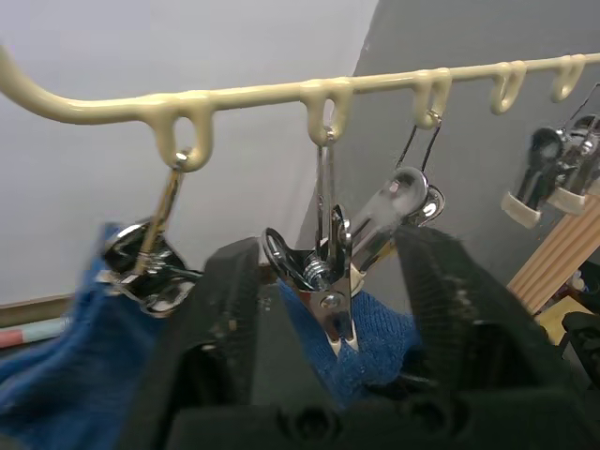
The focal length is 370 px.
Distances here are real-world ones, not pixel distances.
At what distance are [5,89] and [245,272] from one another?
0.242 ft

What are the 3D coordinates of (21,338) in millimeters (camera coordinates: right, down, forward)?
(-647, 259, 838)

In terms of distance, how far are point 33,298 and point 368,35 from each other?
1.005 meters

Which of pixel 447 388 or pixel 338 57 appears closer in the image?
pixel 447 388

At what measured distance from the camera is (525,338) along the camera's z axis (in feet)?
0.217

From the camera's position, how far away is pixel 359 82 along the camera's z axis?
0.118 m

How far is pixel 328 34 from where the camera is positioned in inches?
33.49

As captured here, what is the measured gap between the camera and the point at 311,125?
0.118 metres

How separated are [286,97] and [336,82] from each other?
1.7cm

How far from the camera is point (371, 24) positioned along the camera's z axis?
0.835m

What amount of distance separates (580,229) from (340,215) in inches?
15.71

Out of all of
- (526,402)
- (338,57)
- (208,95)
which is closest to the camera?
(526,402)

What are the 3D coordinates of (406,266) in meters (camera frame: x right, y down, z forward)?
(0.028, 0.011, 0.100)

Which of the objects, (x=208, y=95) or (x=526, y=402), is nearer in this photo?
(x=526, y=402)

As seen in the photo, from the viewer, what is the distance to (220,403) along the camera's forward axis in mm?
70

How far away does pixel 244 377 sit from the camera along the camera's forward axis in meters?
0.073

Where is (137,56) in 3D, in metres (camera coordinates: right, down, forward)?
(-0.313, -0.321, 0.692)

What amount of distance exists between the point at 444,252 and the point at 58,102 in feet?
0.334

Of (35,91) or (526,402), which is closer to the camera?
(526,402)

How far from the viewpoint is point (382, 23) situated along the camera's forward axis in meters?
0.816

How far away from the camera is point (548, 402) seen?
5.3 centimetres

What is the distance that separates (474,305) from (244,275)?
49 mm

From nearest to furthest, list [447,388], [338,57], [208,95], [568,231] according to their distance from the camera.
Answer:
[447,388] < [208,95] < [568,231] < [338,57]
